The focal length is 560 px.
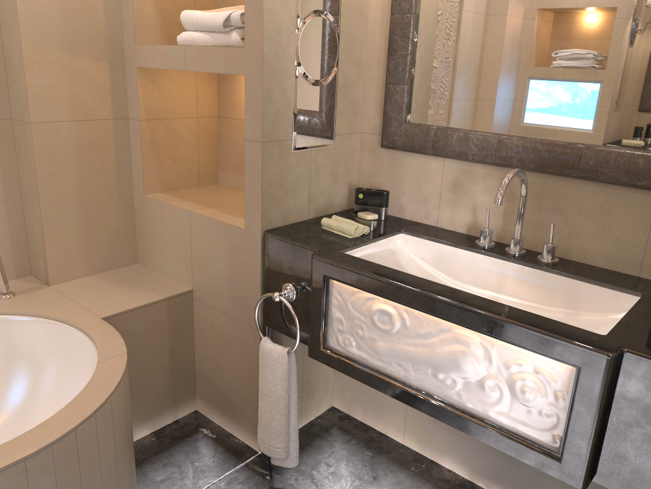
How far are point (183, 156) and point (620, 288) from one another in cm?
168

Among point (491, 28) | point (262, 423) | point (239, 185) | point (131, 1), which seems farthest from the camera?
point (239, 185)

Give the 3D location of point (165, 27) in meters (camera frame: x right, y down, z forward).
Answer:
(-0.61, -0.82, 2.14)

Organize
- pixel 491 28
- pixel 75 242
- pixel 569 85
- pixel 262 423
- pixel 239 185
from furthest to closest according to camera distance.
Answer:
pixel 239 185 > pixel 75 242 > pixel 262 423 > pixel 491 28 > pixel 569 85

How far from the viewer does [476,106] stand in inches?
68.9

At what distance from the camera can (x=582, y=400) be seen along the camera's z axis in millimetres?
1177

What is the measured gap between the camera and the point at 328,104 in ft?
6.26

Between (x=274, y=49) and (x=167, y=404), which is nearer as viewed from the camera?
(x=274, y=49)

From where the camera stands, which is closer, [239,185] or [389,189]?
[389,189]

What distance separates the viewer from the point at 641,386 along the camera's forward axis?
3.74ft

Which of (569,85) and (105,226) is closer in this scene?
(569,85)

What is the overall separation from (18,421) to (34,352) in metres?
0.23

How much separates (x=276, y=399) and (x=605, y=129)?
124 centimetres

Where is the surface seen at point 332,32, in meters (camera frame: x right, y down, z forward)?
(0.02, -0.69, 1.84)

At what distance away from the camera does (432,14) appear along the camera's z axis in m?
1.78

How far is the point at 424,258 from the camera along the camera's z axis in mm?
1847

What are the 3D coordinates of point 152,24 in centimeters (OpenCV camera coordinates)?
(-64, -82, 210)

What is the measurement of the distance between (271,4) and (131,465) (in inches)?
55.8

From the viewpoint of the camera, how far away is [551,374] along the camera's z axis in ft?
4.06

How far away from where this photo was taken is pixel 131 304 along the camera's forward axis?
1.99 m

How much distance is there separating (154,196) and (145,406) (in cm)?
81

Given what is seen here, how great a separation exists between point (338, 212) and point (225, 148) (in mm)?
671

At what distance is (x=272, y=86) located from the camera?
1705mm
